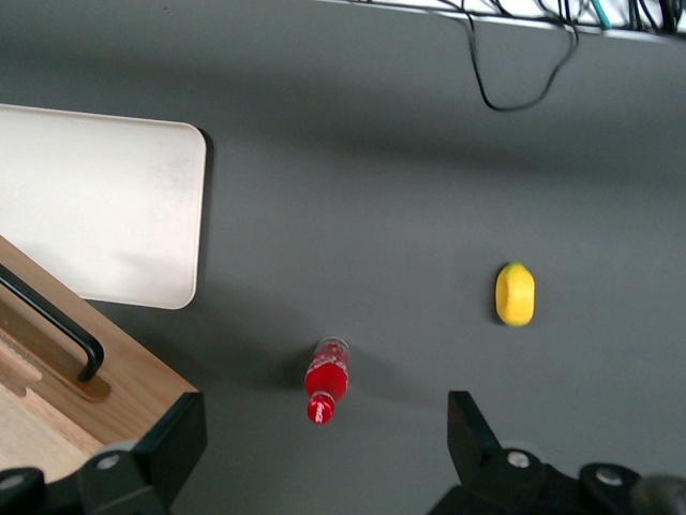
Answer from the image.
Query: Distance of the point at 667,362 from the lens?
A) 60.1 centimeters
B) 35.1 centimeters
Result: A
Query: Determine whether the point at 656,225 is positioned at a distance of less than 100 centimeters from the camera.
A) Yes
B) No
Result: A
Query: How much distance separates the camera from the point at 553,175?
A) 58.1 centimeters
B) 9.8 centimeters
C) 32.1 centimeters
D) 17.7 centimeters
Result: A
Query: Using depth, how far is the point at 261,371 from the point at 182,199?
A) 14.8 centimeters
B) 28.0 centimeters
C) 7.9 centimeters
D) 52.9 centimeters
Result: B
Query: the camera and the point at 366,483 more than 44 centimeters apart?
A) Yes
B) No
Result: A
